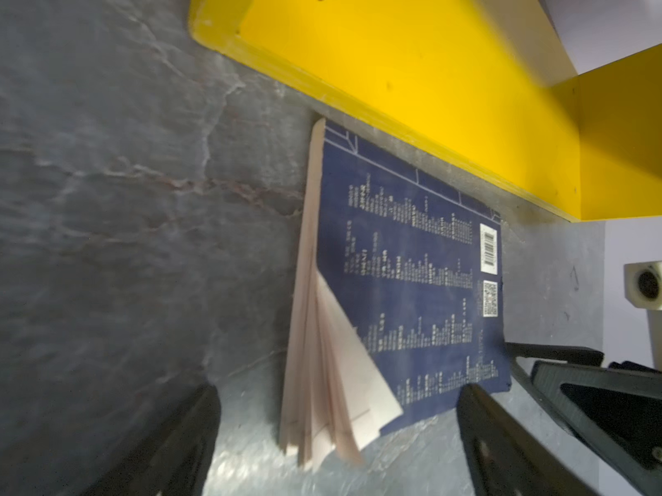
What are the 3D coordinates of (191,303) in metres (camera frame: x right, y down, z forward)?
(-0.048, 0.018, 0.096)

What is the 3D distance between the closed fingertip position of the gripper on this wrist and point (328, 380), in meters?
0.01

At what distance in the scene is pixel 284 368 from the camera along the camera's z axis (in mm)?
118

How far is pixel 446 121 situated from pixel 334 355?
0.512ft

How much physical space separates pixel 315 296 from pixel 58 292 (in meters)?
0.08

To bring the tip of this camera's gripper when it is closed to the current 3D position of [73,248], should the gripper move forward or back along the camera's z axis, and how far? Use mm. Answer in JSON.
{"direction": "back", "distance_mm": 17}

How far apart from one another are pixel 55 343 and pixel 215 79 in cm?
9.2

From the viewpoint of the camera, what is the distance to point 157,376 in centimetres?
9.0

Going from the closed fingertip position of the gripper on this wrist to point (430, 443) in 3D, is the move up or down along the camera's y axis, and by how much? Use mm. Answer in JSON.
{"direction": "down", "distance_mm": 69}

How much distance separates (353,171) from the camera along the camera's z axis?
0.431ft

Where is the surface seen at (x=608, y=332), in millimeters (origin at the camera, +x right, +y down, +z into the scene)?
(549, 157, 548)

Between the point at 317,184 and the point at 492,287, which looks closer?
the point at 317,184

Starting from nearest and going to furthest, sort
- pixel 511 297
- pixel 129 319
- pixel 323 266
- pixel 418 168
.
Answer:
pixel 129 319 → pixel 323 266 → pixel 418 168 → pixel 511 297

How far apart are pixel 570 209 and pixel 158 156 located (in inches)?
17.90

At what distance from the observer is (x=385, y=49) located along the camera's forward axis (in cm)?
14.3

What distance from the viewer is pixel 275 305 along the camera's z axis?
116 mm

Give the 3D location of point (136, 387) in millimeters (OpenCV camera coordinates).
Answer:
(-60, 40, 86)

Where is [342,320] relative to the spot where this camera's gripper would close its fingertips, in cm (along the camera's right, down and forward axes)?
(0.5, -2.2, 1.9)

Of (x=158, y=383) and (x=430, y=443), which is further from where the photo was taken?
(x=430, y=443)

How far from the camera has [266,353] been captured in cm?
11.3

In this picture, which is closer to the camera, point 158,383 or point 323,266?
point 158,383

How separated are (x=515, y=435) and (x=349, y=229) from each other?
0.282ft

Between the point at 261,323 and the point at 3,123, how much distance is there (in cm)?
9.0

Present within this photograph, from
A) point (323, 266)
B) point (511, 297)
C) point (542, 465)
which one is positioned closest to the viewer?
point (542, 465)

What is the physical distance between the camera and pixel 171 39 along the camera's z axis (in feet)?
0.30

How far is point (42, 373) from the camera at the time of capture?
74mm

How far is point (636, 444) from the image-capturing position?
163mm
